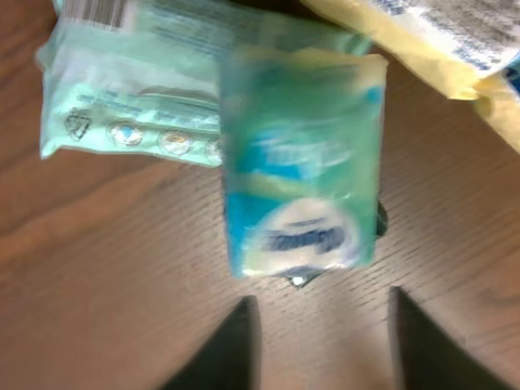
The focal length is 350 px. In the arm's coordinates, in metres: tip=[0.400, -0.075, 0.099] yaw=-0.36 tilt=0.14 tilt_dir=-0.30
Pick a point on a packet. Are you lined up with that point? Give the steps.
Packet: at (302, 96)
Spot straight below the gripper: (286, 176)
Offset right in the image ≈ 0.000 m
Offset up in the image ≈ 0.056 m
Image right, in the arm's axes = (cos(yaw), sin(yaw)) = (cos(-0.36), sin(-0.36)) = (0.936, -0.352)
Image up, in the arm's axes = (-sin(yaw), cos(yaw)) = (0.352, 0.936)
Move = offset right × image right + offset up × image up = 0.000 × (0.936, -0.352) + 0.056 × (0.352, 0.936) = (0.020, 0.052) m
Target = tip + move = (0.400, -0.075) + (0.020, 0.052) = (0.420, -0.023) m
Distance to move = √(0.020² + 0.052²) = 0.056 m
Lined up (within 0.02 m)? 0.056 ≥ 0.02, so no
